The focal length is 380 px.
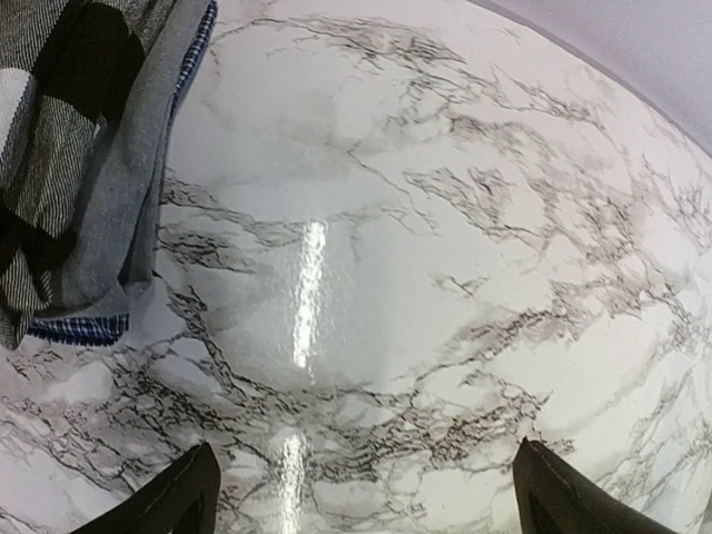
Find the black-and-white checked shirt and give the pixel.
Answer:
(45,134)

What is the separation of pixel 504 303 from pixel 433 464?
0.10 metres

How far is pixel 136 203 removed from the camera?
0.393 ft

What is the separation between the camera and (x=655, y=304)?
10.16 inches

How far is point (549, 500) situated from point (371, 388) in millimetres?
115

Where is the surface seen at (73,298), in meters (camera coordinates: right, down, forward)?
(-0.093, 0.008, 0.096)

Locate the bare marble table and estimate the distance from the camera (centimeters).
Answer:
(445, 223), 19.9 centimeters

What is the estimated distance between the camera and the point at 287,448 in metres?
0.17

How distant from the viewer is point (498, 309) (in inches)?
8.07

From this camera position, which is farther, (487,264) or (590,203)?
(590,203)

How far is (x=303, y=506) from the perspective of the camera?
164 millimetres

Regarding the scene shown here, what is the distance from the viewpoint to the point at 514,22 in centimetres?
23.6

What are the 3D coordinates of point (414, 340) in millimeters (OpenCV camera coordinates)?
(26, 34, 188)

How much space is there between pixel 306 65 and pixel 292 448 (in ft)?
0.66

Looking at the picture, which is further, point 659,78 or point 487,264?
point 659,78

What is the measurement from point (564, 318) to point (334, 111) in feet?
0.62

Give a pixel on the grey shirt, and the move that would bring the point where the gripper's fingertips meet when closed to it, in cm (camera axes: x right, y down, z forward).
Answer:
(122, 188), offset (-8.8, -8.4, 2.2)

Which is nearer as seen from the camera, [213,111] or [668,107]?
[213,111]

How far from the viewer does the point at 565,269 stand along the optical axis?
0.22m

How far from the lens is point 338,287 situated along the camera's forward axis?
179 millimetres
